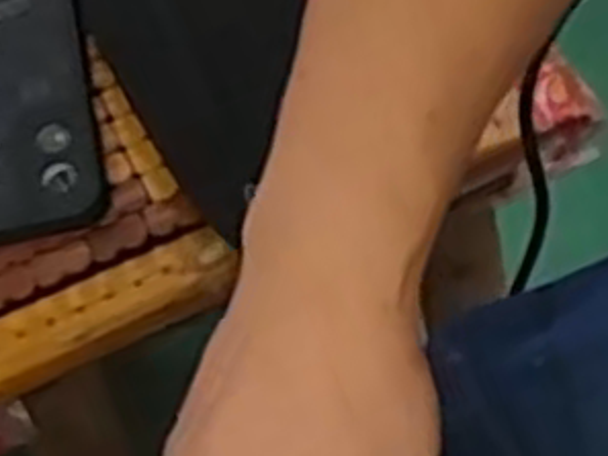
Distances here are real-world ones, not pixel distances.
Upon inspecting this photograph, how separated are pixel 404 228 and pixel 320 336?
0.04m

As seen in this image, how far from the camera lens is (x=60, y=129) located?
0.61 metres

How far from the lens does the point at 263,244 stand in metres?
0.38

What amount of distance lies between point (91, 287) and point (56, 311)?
19 mm

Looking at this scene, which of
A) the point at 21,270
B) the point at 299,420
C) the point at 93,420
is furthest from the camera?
the point at 93,420

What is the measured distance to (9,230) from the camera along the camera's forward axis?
1.949 feet

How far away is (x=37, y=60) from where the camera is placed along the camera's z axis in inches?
25.21

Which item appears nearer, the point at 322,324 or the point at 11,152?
the point at 322,324

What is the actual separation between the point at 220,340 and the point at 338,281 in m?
0.05

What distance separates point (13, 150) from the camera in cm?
61.3

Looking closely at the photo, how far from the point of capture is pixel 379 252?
364mm

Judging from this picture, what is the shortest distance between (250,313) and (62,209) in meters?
0.24

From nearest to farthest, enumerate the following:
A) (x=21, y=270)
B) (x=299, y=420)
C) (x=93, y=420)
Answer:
(x=299, y=420)
(x=21, y=270)
(x=93, y=420)

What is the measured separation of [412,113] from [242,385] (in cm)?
9.0

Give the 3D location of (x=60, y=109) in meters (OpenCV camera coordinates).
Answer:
(-0.115, -0.056, 0.622)

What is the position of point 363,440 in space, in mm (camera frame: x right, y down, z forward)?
(16, 58, 356)

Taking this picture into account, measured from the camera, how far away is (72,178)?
0.60 meters

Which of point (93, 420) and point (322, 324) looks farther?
point (93, 420)

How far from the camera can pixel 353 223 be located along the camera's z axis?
0.36 meters

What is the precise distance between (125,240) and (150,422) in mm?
165

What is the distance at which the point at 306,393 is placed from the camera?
1.173ft

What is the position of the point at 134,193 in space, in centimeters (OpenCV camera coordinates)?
(-8.0, -1.6, 61.5)
